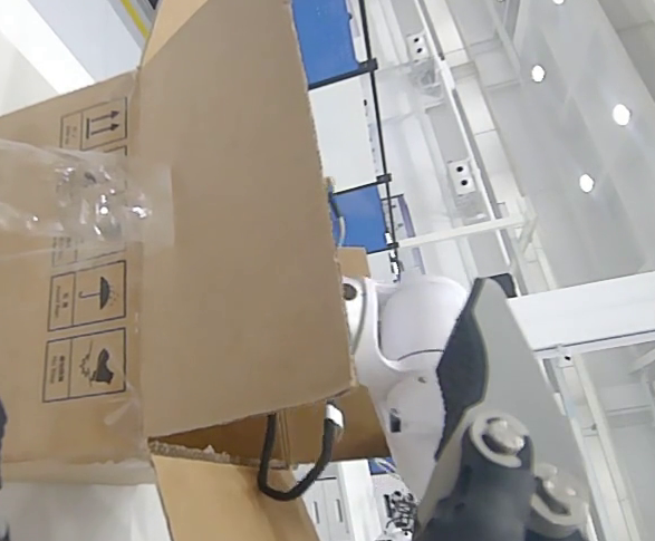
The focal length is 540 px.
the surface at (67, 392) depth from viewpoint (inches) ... 9.7
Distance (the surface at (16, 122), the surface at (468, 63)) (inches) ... 305.2
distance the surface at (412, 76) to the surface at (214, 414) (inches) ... 288.1
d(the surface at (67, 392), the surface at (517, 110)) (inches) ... 297.0
